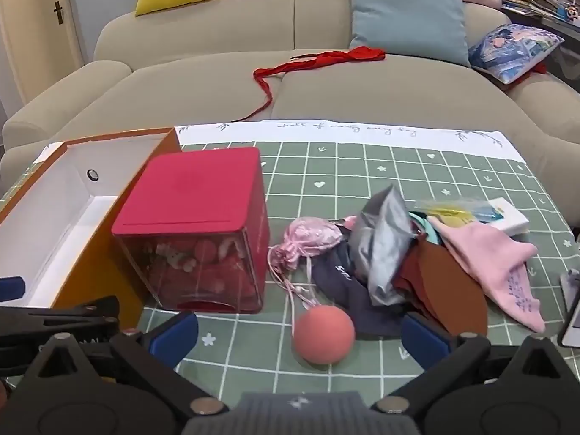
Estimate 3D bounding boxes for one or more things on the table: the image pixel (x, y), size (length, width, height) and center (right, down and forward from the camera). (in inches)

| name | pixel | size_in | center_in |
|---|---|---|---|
| red plastic box | [194, 227] | [4.5, 4.3, 4.6] | [-3.2, 0.7, 11.8] |
| pink ball | [322, 335] | [1.9, 1.6, 1.7] | [1.1, 4.1, 9.8] |

